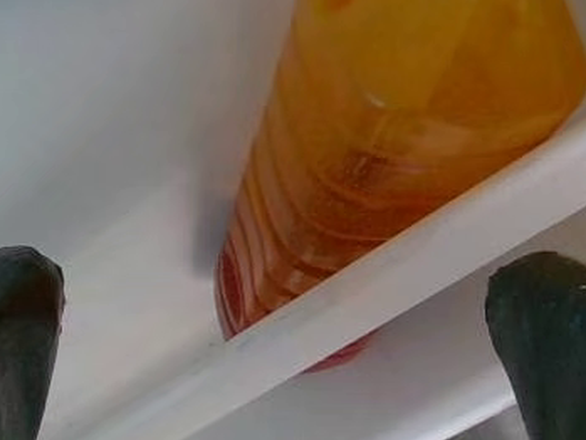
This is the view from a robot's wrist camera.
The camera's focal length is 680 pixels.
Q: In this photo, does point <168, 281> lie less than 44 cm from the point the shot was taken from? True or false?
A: true
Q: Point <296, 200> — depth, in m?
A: approximately 0.167 m
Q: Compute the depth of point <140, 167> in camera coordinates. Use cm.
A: approximately 22.6 cm
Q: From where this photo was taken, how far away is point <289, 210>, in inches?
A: approximately 6.8 in
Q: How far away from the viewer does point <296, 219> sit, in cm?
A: approximately 17.1 cm
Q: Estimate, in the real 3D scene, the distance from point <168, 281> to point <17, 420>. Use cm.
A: approximately 20.0 cm
